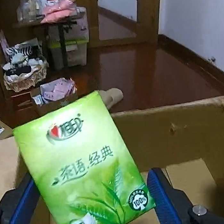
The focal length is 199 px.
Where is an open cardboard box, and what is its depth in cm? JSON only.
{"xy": [177, 110], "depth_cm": 20.9}
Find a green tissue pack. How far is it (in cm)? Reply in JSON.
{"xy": [85, 174], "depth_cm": 9.3}
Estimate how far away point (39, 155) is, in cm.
9.3
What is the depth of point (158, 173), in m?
0.103
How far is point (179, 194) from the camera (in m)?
0.086
